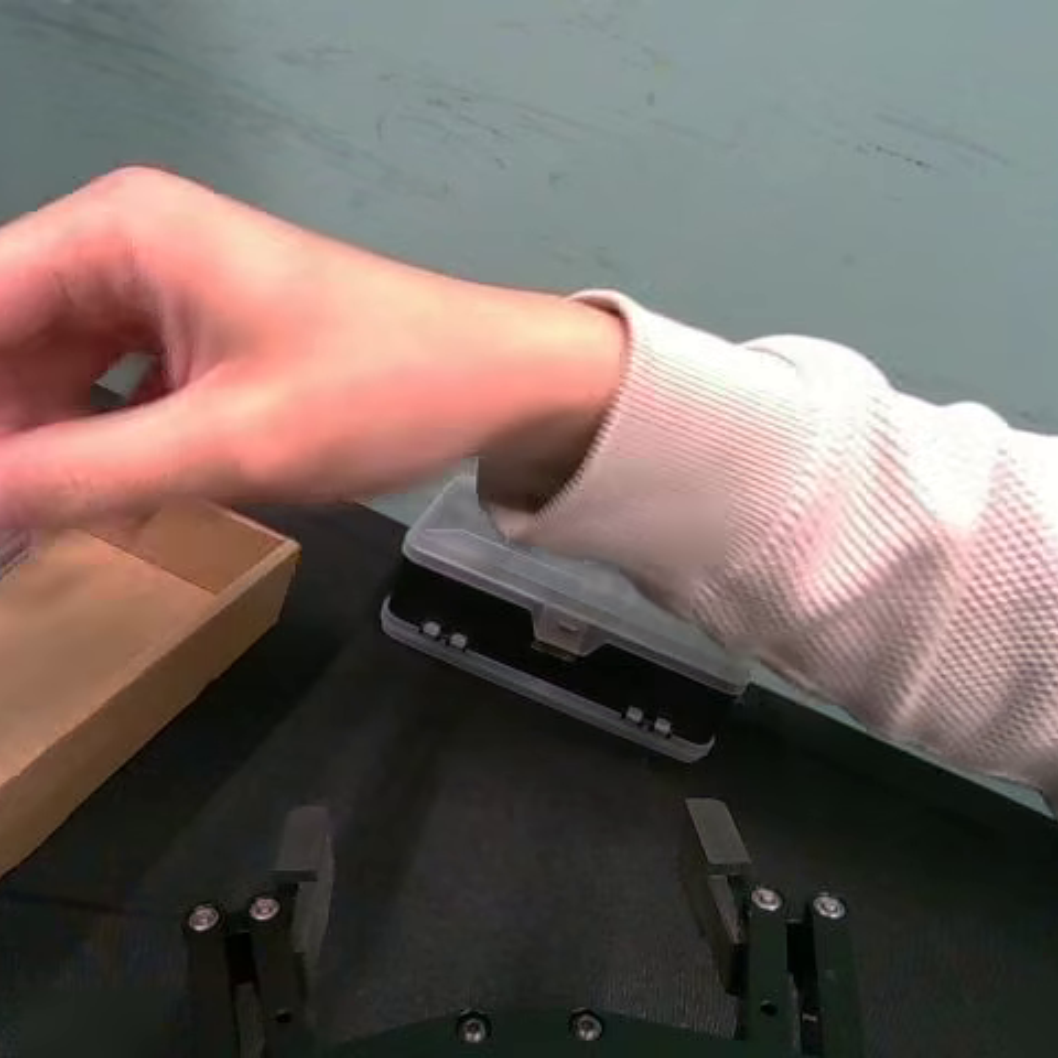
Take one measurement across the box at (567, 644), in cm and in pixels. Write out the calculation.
Actual span: about 15.5 cm
Edge pixels: (405, 540), (713, 737)
Span in the image = sqrt((713 - 405)^2 + (737 - 540)^2) = 366 px
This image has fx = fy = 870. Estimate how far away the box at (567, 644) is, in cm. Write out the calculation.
Distance = focal length * actual span / span in the image = 870 * 15.5 / 366 = 36.8 cm
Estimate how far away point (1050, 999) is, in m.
0.327
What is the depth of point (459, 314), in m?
0.160
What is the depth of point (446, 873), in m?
0.283
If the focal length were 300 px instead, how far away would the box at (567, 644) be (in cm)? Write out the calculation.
Distance = focal length * actual span / span in the image = 300 * 15.5 / 366 = 12.7 cm
